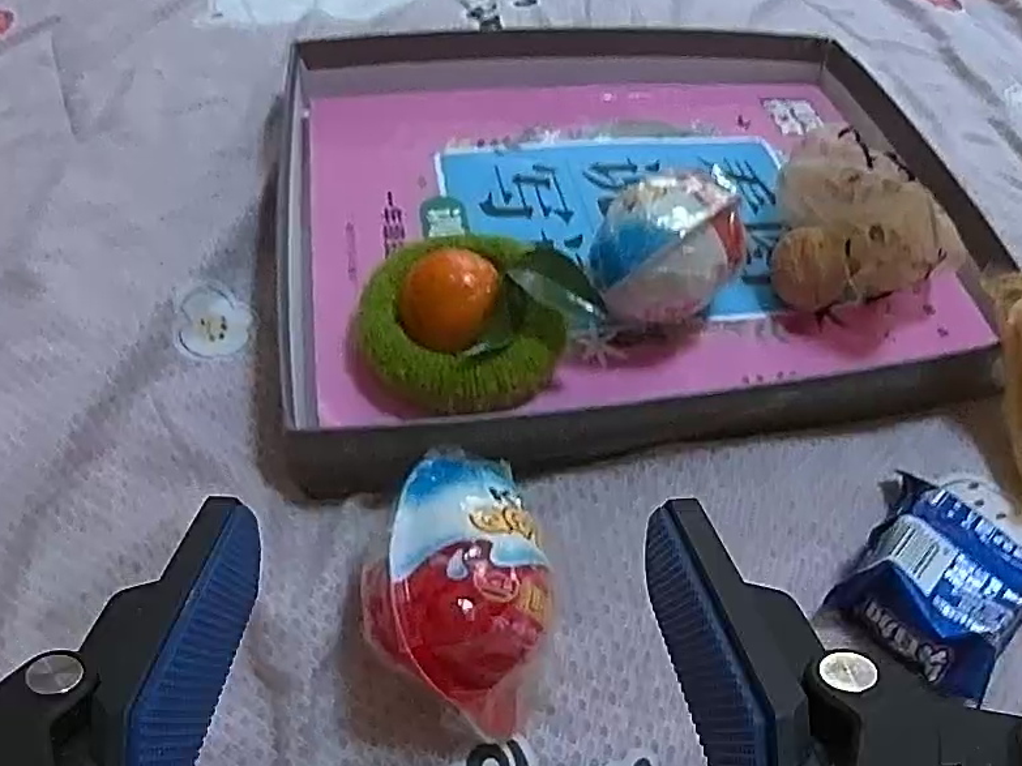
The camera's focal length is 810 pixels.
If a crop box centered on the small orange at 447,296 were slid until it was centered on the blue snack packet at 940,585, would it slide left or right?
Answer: Right
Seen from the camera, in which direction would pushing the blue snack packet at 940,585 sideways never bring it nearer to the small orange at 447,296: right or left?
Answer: Right
